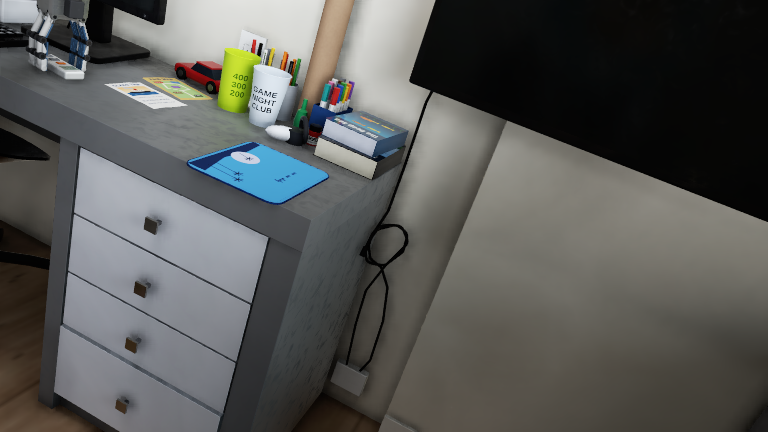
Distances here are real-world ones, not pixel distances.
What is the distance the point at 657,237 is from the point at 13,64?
1.43 metres

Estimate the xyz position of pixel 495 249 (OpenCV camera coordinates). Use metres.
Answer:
(0.267, 0.080, 1.339)

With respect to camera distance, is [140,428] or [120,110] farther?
[140,428]

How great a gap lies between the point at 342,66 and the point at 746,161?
0.90 meters

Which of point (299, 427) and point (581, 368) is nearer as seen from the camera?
point (581, 368)

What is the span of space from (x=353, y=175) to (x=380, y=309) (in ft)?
1.62

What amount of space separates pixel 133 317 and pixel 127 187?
0.29 metres

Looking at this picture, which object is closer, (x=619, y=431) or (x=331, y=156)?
(x=331, y=156)

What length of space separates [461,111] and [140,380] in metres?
0.95

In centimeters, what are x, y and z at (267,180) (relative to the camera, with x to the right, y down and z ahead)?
(-21.8, -6.6, 104.4)

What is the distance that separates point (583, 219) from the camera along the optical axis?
1249 millimetres

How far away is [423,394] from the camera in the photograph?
60.06 inches

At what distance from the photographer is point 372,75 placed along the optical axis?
1.38 meters

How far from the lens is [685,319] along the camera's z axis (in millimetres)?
1236

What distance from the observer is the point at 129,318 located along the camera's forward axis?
3.922 feet

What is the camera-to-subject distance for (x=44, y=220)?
1919mm

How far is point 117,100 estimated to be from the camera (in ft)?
3.89

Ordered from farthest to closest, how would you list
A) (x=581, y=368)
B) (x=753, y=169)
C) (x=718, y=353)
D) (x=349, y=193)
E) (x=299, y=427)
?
(x=299, y=427) → (x=581, y=368) → (x=718, y=353) → (x=349, y=193) → (x=753, y=169)

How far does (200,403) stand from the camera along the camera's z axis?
3.919 feet

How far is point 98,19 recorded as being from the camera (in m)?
1.43

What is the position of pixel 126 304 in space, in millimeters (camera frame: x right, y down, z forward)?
(-547, 188, 1187)

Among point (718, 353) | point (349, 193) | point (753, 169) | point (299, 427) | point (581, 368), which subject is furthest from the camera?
point (299, 427)

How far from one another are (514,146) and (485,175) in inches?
3.71
